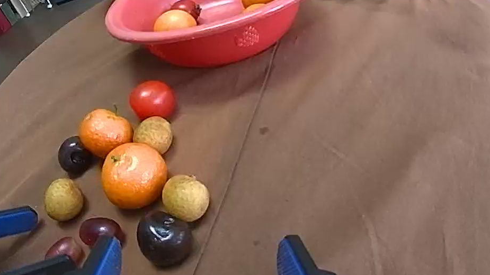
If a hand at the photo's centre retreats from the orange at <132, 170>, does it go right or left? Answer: right
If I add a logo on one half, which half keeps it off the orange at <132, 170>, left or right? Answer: right
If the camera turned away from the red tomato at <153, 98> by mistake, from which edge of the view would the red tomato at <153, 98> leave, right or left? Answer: left
